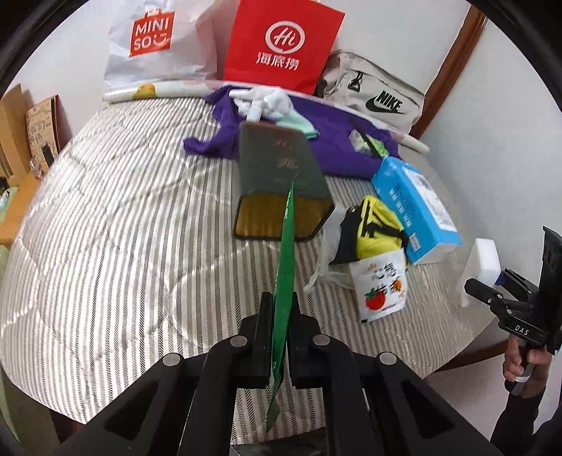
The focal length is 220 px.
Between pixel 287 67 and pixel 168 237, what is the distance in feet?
1.490

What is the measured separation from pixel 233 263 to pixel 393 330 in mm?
177

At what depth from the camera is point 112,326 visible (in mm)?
125

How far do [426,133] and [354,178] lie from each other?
25.72 inches

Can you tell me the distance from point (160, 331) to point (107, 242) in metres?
0.100

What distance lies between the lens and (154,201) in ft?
0.641

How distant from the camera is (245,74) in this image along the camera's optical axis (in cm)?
37.2

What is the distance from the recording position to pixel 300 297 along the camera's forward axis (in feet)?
0.607

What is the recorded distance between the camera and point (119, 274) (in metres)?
0.148

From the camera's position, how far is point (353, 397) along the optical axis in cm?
4.6

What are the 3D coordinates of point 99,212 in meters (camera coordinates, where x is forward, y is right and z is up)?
(0.169, -0.188, 0.033)

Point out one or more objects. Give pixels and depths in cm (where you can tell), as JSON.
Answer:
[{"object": "dark green box", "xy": [277, 172], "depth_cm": 16.7}, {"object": "yellow-and-black pouch", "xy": [376, 228], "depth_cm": 23.1}, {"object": "striped quilted bed cover", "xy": [105, 218], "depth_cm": 16.8}, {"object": "flat green carton", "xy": [286, 260]}, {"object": "white MINISO bag", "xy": [154, 46]}, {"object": "white printed sachet", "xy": [383, 284], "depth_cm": 19.1}]

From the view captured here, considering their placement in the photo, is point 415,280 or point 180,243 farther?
point 415,280

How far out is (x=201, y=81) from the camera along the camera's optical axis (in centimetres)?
31.4

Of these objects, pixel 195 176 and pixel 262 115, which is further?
pixel 262 115

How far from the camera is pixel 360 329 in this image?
0.600ft

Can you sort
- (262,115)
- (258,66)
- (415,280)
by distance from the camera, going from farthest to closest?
(258,66) > (262,115) > (415,280)

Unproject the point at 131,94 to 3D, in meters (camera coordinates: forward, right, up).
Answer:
(0.274, -0.289, 0.295)
